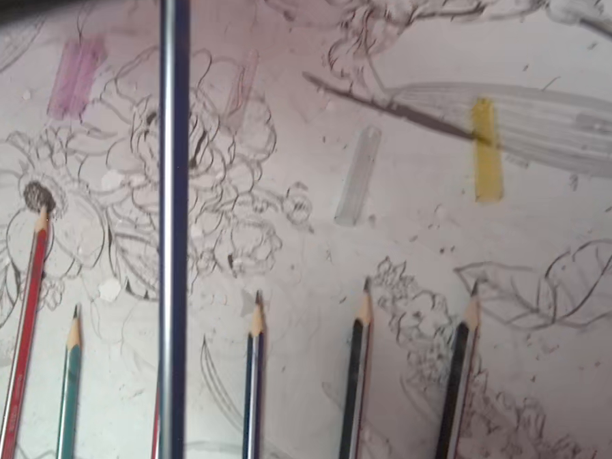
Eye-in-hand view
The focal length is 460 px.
point (471, 166) vs point (265, 374), which is further away
Point (471, 166).
point (318, 369) vs point (481, 47), which is further away
Point (481, 47).
Work out how far point (299, 262) is from the camera's viewpoint. Use cm.
22.9 cm.
what is distance of point (79, 164) to the camera
Use cm.
23.4 cm.
Under 20 cm from the camera, point (498, 269)?
No.
